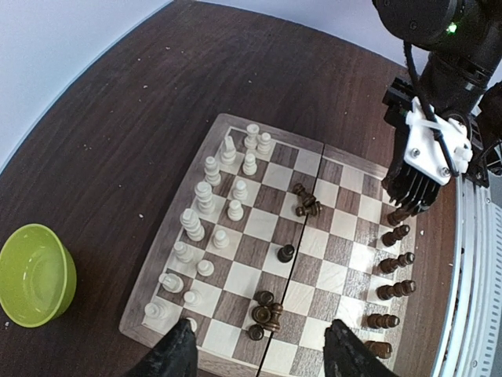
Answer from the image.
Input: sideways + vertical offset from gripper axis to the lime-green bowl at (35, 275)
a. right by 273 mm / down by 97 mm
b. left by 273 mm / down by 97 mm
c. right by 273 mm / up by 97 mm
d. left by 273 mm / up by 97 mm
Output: b
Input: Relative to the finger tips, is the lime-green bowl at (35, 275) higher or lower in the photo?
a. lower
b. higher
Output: b
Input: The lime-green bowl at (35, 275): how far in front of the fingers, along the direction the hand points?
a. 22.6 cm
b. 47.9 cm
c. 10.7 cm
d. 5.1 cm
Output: c
